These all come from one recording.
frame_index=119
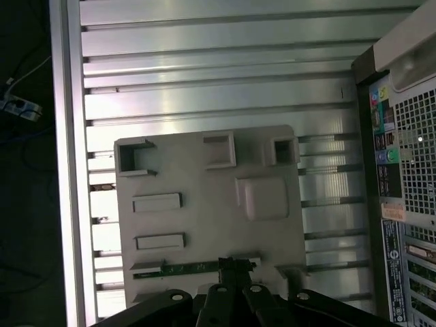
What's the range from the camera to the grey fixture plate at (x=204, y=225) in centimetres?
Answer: 31.9 cm.
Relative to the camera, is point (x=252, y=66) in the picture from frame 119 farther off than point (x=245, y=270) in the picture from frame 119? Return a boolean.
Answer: True
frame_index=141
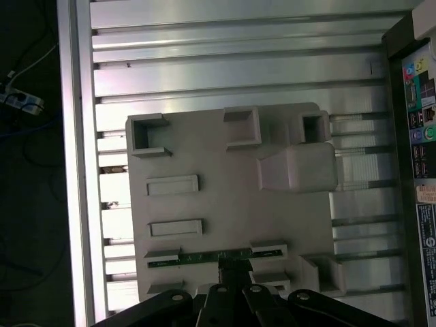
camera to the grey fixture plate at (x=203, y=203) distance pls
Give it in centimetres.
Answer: 29.4 cm.
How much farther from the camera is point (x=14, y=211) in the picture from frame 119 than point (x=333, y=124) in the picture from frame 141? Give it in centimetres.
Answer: 81.1 cm.
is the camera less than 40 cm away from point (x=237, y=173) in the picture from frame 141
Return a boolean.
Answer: True
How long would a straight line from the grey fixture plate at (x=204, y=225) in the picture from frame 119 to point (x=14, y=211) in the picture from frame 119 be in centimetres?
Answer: 116.3 cm.
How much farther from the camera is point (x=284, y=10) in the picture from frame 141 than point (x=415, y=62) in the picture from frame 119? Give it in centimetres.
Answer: 6.4 cm.
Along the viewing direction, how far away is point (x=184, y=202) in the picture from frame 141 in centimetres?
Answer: 29.3 cm.
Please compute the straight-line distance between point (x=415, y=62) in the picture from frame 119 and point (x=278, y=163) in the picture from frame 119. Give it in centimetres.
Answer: 16.3 cm.
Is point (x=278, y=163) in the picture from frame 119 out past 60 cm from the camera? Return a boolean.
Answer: False
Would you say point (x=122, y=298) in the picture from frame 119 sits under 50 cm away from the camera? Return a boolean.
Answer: True
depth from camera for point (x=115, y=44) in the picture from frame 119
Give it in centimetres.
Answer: 33.4 cm.
